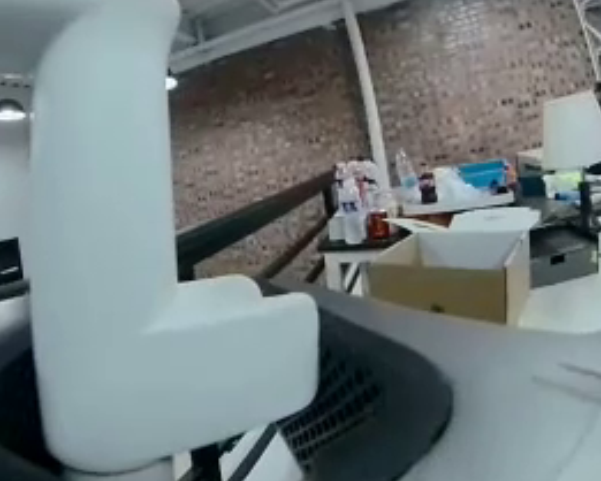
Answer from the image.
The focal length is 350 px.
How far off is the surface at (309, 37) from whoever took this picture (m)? The camera is 3.34 m from the surface at (309, 37).
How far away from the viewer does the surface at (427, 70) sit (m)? The camera is 3.16 m from the surface at (427, 70).
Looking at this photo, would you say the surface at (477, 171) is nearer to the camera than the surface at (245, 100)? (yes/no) yes
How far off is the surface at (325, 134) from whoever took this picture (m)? 3.61 m.
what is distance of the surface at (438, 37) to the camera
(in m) That's 3.04 m.
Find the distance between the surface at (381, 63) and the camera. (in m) Approximately 3.23 m.
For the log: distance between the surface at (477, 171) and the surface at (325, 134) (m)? That's roughly 2.10 m.
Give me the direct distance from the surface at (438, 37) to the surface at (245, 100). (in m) Estimated: 2.13 m.
